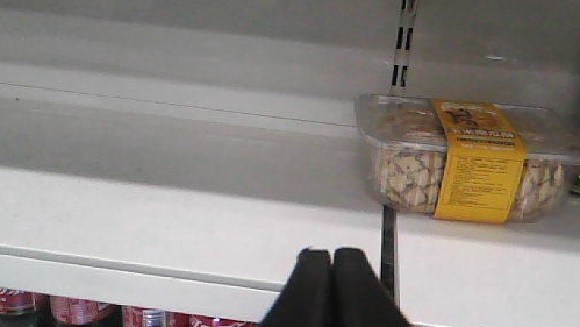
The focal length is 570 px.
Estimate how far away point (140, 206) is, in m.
0.57
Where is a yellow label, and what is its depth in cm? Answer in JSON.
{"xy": [479, 185], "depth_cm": 55.4}
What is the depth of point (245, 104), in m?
0.78
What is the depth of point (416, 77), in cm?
74.0
